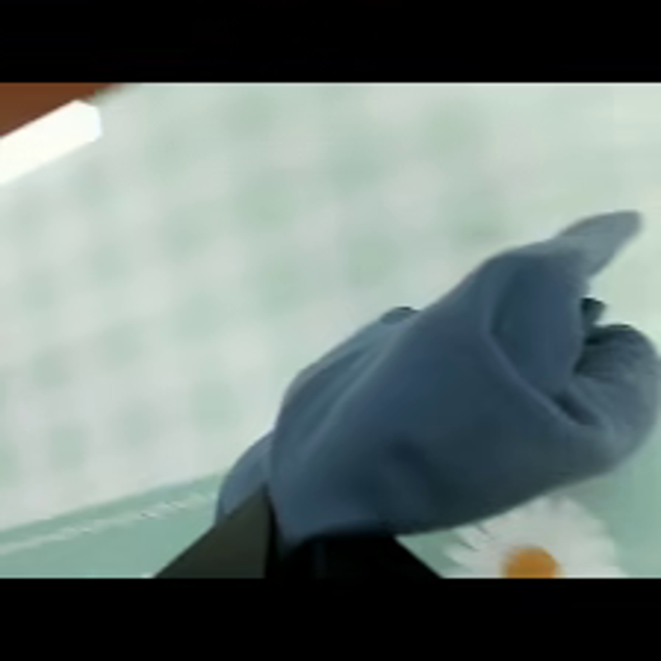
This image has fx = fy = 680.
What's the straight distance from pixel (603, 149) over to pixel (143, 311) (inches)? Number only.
15.5
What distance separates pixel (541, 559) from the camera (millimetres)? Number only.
483
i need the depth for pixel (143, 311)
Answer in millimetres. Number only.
615
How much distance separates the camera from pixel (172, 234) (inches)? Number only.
23.7
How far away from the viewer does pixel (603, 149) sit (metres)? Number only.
0.478
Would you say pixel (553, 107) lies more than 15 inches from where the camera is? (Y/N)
Y
